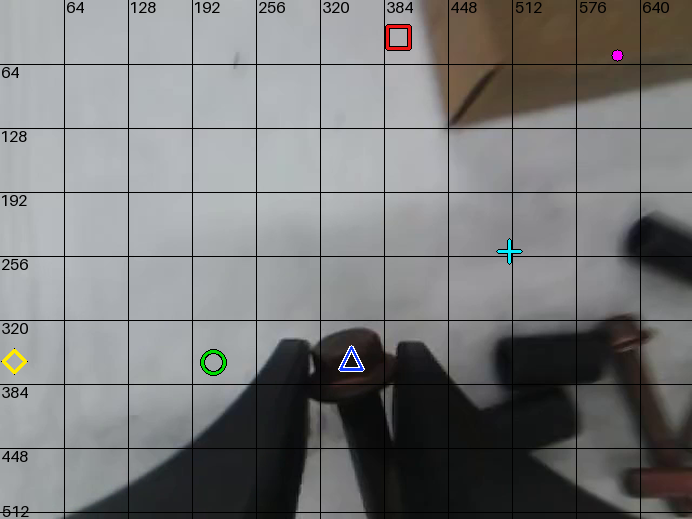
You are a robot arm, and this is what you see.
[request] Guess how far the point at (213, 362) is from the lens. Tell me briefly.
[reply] Around 191 millimetres.
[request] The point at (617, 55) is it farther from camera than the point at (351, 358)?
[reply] Yes.
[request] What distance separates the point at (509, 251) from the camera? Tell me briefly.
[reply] I'd say 206 millimetres.
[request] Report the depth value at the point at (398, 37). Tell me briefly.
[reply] About 218 millimetres from the camera.
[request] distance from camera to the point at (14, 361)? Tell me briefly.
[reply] About 189 millimetres.
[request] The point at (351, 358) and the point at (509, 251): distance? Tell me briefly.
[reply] roughly 118 millimetres
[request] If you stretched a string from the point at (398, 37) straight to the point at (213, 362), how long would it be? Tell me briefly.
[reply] Roughly 146 millimetres in a straight line.
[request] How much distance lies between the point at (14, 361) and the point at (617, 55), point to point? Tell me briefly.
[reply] I'd say 238 millimetres.
